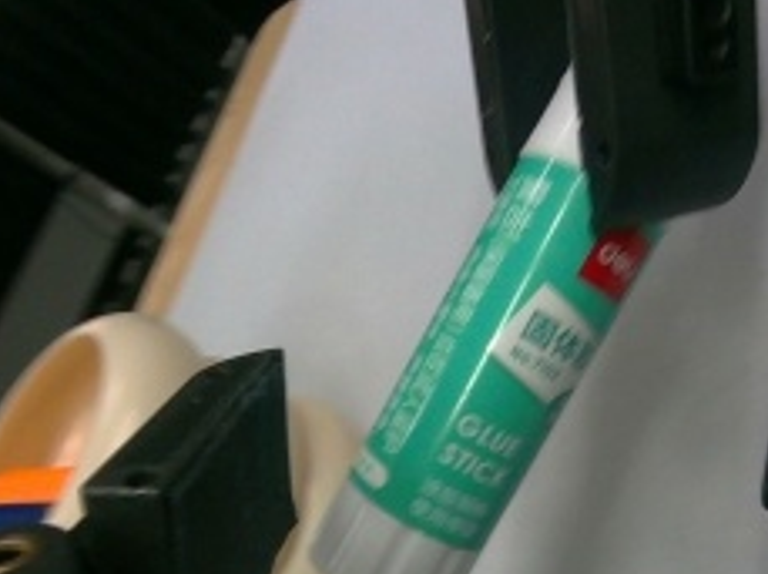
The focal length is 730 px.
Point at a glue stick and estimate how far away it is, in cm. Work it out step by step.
Location: (508, 344)
Opposite edges: (433, 323), (568, 397)
Apparent span = sqrt((568 - 433)**2 + (397 - 323)**2) = 154 px
True span ~ 2.3 cm
Distance from the camera = focal length * true span / apparent span = 730 * 2.3 / 154 = 10.9 cm
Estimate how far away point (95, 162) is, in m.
2.090
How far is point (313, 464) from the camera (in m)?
0.236
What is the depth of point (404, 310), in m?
0.293
